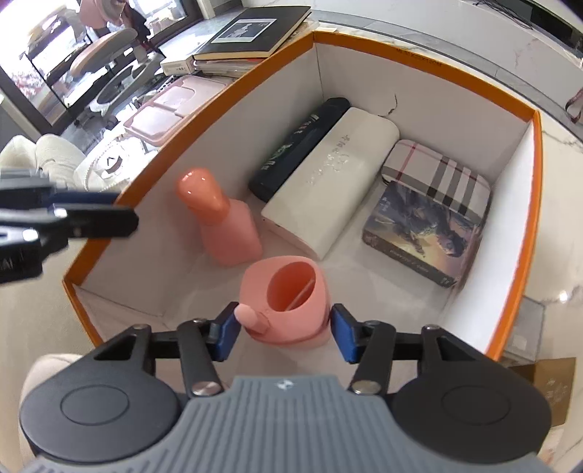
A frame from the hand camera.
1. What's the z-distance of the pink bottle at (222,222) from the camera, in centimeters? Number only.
18.1
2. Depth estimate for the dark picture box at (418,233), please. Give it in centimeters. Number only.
19.0
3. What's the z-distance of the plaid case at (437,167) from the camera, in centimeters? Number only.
20.9
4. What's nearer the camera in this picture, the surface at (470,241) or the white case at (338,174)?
surface at (470,241)
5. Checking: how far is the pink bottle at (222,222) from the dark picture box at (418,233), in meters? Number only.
0.143
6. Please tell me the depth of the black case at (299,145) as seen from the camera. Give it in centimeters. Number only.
22.8
